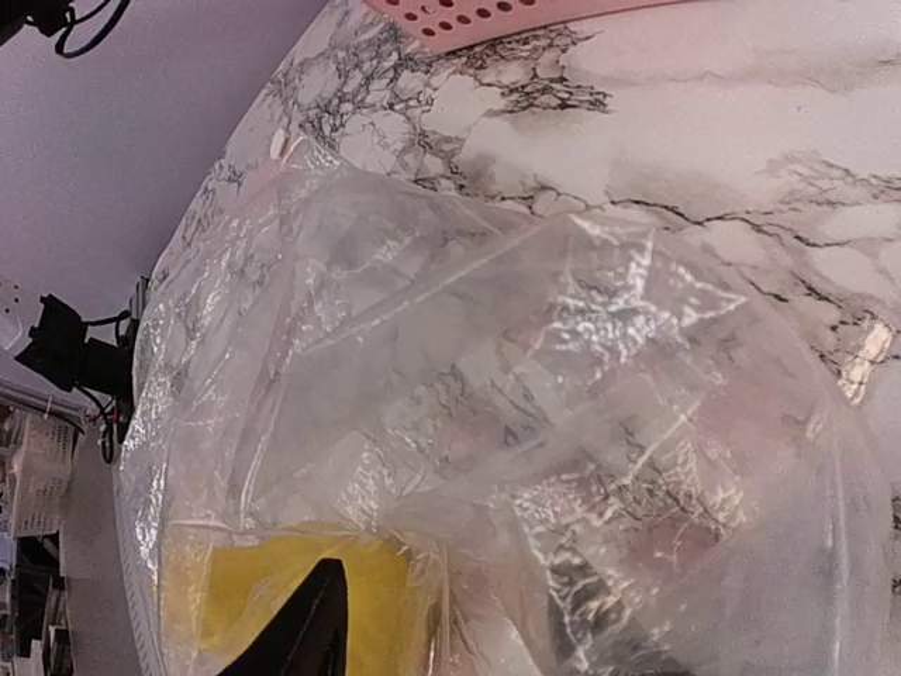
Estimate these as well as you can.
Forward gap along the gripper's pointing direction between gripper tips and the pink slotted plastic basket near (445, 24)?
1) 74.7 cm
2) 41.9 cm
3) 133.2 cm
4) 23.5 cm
4
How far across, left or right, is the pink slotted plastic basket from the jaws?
Right by 0.4 cm
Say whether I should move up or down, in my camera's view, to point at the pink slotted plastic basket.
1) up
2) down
1
